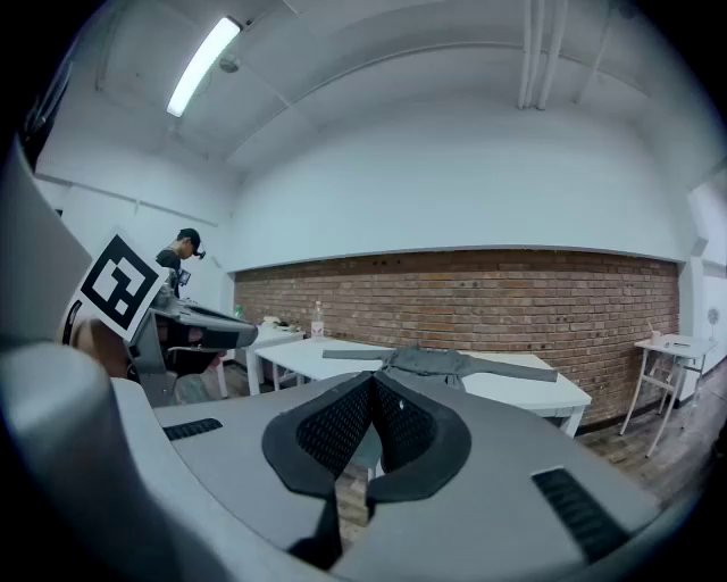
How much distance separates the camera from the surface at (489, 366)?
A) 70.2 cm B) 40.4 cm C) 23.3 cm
A)
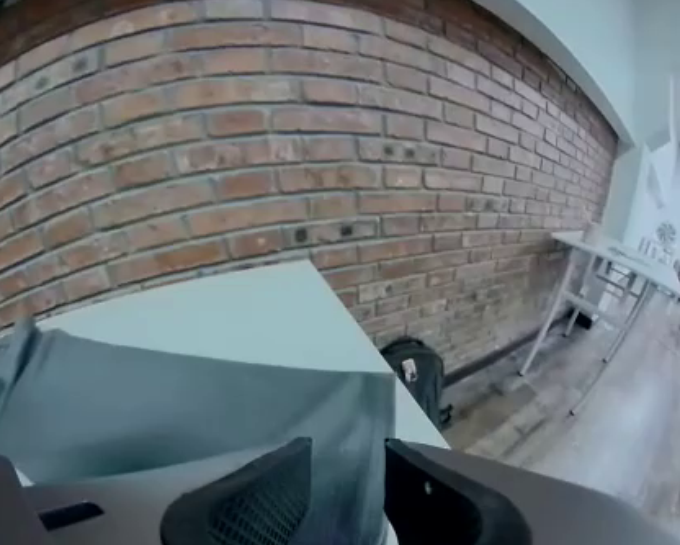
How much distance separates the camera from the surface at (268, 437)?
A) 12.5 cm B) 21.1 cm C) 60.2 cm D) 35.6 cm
A)
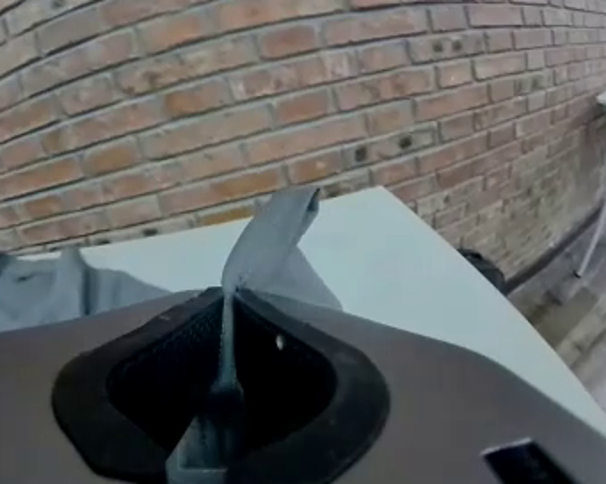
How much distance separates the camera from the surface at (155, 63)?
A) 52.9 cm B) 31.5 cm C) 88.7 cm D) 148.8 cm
B)
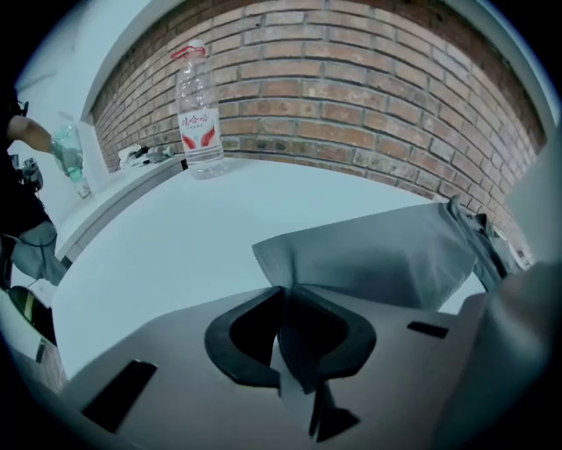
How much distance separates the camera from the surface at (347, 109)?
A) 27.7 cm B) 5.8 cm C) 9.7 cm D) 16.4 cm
A)
